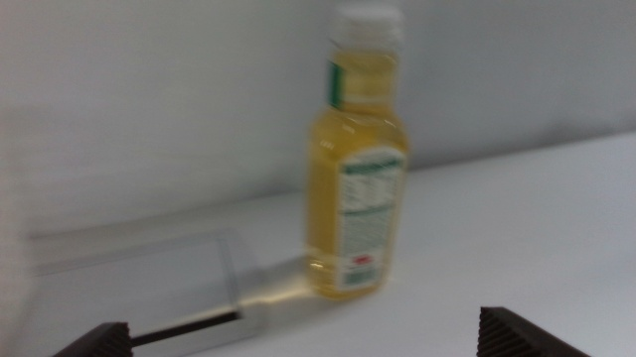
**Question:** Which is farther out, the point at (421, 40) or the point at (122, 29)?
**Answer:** the point at (421, 40)

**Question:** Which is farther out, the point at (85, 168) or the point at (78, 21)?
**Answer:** the point at (85, 168)

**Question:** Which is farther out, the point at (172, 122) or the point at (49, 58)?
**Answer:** the point at (172, 122)

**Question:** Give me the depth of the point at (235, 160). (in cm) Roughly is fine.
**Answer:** approx. 40 cm

